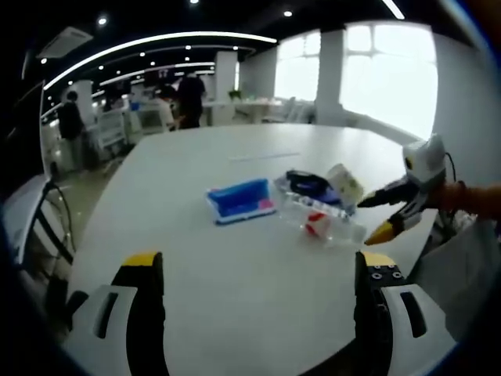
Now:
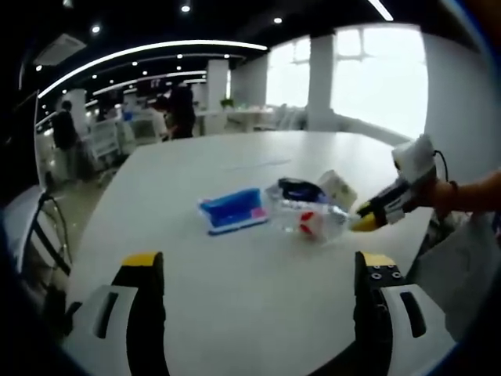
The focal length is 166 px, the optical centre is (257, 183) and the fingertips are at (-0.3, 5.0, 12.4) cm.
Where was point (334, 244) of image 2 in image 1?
[340, 240]
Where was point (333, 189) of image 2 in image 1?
[342, 183]
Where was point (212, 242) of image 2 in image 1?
[218, 232]
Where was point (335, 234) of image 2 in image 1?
[342, 229]
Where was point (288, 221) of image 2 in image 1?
[296, 213]
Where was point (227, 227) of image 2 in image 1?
[234, 217]
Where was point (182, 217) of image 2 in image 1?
[188, 206]
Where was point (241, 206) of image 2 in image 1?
[249, 196]
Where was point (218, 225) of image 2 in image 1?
[225, 215]
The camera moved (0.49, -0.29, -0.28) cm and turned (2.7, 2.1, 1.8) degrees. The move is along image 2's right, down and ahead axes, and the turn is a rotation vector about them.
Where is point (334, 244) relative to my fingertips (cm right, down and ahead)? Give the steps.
Match in image 1: (340, 240)
Lens distortion: too large to triangulate
Depth ≈ 27.9 cm
Right of the camera ≈ 14.9 cm
Down from the camera ≈ 11.8 cm
From the fingertips = (right, down, depth) - fingertips = (14.9, 11.8, 27.9) - (-0.3, 5.0, 12.4) = (15.2, 6.8, 15.5) cm
Between the fingers? no
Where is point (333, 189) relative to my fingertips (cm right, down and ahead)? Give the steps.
Match in image 1: (342, 183)
Lens distortion: small
With the camera's turn undone = (342, 183) rotated by (-2.7, -2.1, -1.8) degrees = (335, 188)
Shift in x = 335 - 333 = 2 px, too small to triangulate
Depth ≈ 32.9 cm
Right of the camera ≈ 16.4 cm
Down from the camera ≈ 1.4 cm
From the fingertips = (right, down, depth) - fingertips = (16.4, 1.4, 32.9) - (-0.3, 5.0, 12.4) = (16.7, -3.6, 20.5) cm
Between the fingers? no
